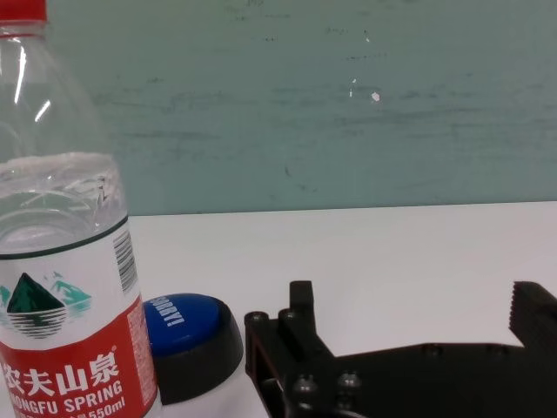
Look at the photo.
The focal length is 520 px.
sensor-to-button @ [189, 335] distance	30.7 cm
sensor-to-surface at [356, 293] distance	42.5 cm
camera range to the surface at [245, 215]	63.6 cm
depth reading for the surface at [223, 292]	45.0 cm
